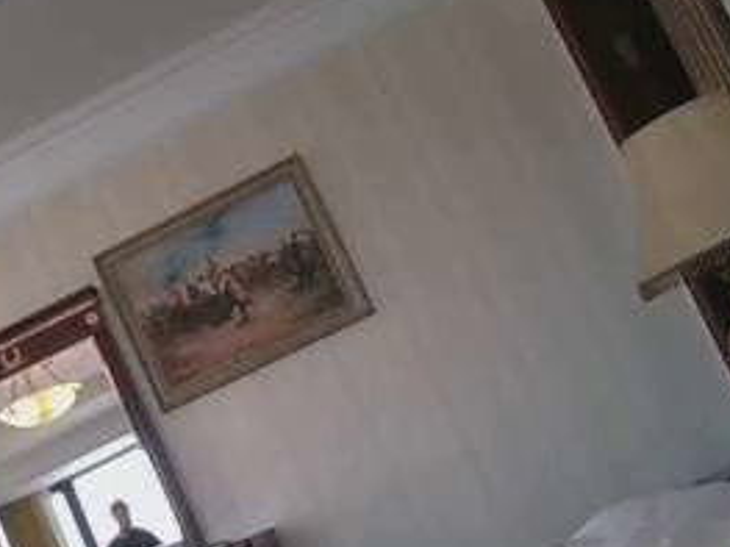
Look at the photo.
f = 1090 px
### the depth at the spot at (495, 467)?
approx. 11.7 feet

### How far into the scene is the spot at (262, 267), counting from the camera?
approx. 12.2 feet

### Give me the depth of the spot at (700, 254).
approx. 7.4 feet

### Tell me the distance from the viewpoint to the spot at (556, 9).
approx. 12.1 feet

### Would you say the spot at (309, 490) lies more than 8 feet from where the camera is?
yes

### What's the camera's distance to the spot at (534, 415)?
approx. 11.8 feet

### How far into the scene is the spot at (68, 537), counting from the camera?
approx. 11.7 feet

